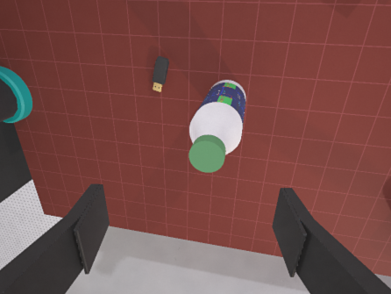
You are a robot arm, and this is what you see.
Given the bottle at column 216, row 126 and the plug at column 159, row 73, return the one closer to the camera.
The bottle.
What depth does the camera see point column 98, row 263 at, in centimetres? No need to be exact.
71 cm.
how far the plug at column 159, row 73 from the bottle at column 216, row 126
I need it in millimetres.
162 mm.
